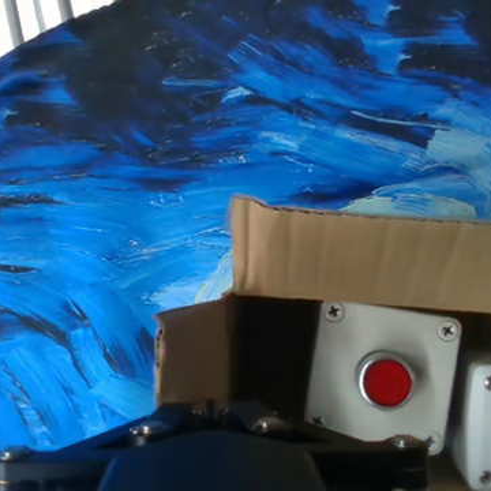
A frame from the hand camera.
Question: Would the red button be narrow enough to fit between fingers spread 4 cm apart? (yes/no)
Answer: yes

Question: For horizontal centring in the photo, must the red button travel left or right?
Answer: left

